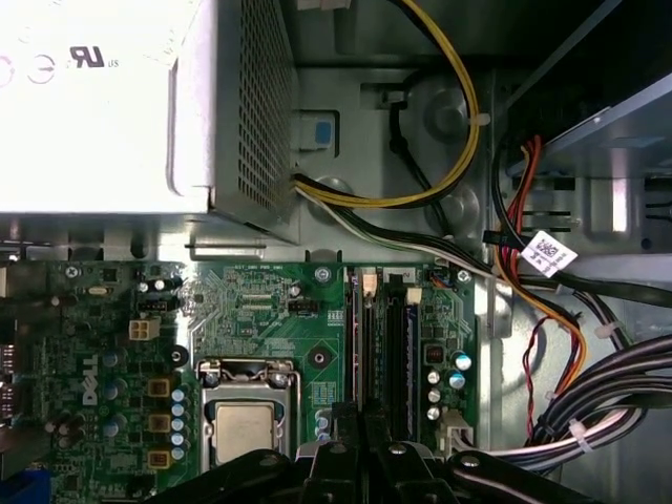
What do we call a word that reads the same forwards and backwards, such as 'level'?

A word that reads the same in both directions is called a palindrome.

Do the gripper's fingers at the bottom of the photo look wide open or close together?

The gripper's fingers look close together, so it is closed or nearly closed.

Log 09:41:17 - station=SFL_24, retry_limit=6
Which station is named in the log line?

The station named in the log line is SFL_24.

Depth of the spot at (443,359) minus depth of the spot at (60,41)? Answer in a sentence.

The depth gap between the spot at (60,41) and the farther spot at (443,359) is 5.1 inches.

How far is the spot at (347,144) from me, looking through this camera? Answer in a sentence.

The picture puts the spot at (347,144) at a depth of 9.0 inches.

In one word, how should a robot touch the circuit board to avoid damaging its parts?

Gently

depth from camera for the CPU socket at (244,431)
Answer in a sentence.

In this image, the depth of the CPU socket at (244,431) is roughly 8.3 inches.

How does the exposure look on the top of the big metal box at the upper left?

Very bright and washed out

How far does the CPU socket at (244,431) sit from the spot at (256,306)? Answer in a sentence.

The actual distance between the spot at (256,306) and the CPU socket at (244,431) is close to 2.5 inches.

